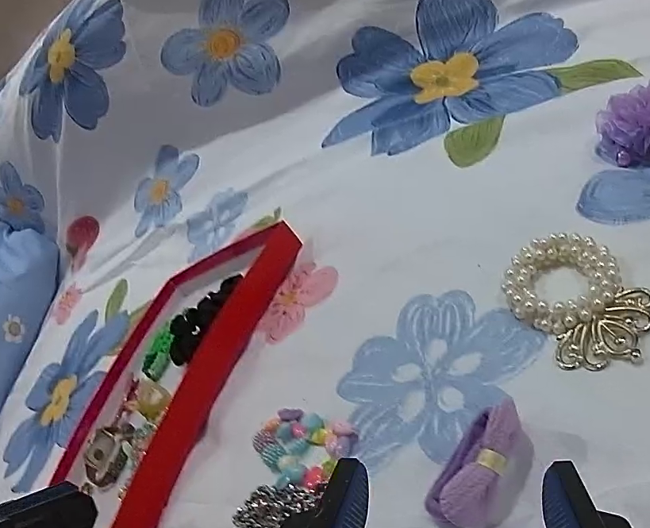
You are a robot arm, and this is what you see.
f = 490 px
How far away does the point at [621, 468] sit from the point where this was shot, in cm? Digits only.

13.5

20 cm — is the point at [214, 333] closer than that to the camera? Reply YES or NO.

NO.

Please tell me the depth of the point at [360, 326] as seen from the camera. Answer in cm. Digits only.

28.9

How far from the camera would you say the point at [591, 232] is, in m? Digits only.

0.228

